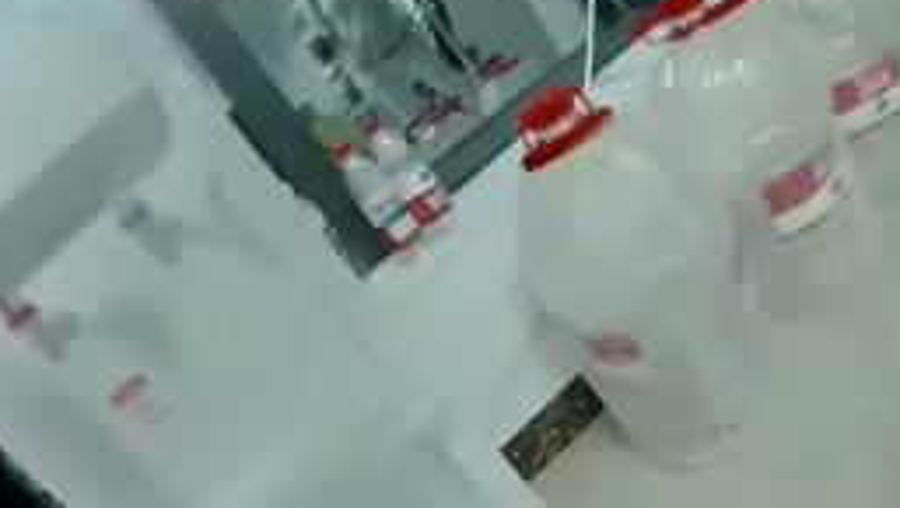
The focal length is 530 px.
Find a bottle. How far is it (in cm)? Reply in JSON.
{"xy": [625, 246], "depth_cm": 57.2}
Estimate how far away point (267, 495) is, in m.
0.46
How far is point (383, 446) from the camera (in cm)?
48.1
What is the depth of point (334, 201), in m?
1.01
